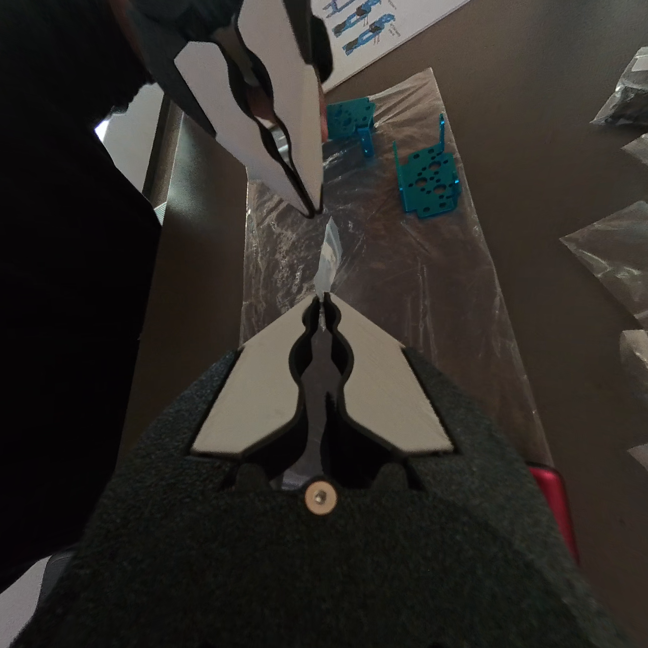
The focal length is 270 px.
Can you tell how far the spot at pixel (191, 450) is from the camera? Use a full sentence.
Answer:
From where the picture was taken, the spot at pixel (191, 450) is about 0.064 m away.
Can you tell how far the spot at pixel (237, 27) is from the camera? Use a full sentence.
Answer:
From where the picture was taken, the spot at pixel (237, 27) is about 0.130 m away.
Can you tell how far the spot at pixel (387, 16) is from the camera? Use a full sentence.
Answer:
From where the picture was taken, the spot at pixel (387, 16) is about 0.265 m away.
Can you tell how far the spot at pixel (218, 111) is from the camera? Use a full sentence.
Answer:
From where the picture was taken, the spot at pixel (218, 111) is about 0.142 m away.
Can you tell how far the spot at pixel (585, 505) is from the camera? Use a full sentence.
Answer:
From where the picture was taken, the spot at pixel (585, 505) is about 0.115 m away.
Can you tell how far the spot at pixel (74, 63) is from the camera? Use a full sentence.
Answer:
From where the picture was taken, the spot at pixel (74, 63) is about 0.276 m away.
